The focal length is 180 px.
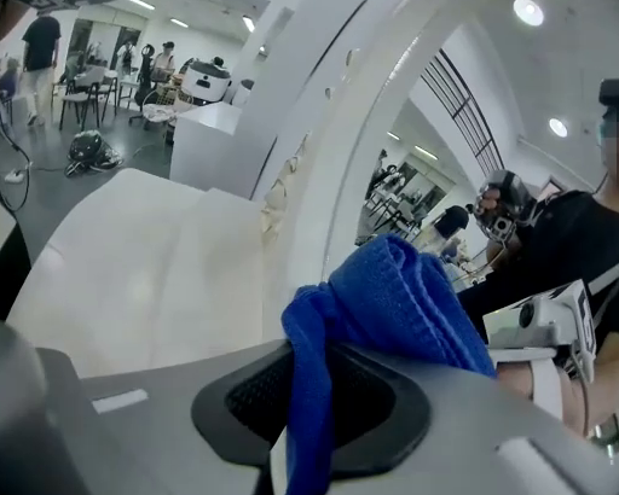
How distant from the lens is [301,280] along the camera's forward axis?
5.94 inches

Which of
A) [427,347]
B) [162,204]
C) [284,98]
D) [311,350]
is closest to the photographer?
[427,347]

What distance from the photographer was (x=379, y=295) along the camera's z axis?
0.278 feet

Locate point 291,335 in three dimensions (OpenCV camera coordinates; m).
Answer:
(-0.009, 0.047, 0.092)

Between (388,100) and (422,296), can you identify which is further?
(388,100)

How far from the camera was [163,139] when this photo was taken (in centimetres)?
204.4

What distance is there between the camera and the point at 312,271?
155mm

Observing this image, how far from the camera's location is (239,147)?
1024 millimetres

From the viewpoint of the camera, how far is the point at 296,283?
0.150 metres

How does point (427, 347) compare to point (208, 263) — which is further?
point (208, 263)

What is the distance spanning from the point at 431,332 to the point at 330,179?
0.480 feet

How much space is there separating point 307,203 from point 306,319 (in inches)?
4.06

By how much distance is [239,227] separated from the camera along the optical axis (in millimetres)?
323

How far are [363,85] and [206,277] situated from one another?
29.9cm

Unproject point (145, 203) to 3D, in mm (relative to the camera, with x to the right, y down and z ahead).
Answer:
(-369, -98, 327)

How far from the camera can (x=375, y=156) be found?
0.570 feet

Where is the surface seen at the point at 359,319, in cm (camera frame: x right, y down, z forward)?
(2.7, 3.9, 9.2)

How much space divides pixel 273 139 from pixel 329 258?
3.649ft

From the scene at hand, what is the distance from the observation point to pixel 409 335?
74 millimetres

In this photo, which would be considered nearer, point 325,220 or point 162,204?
point 325,220

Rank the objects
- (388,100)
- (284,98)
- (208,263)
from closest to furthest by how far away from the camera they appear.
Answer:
(388,100), (208,263), (284,98)

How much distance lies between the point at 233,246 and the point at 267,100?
1.011 m

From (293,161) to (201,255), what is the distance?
20.5cm
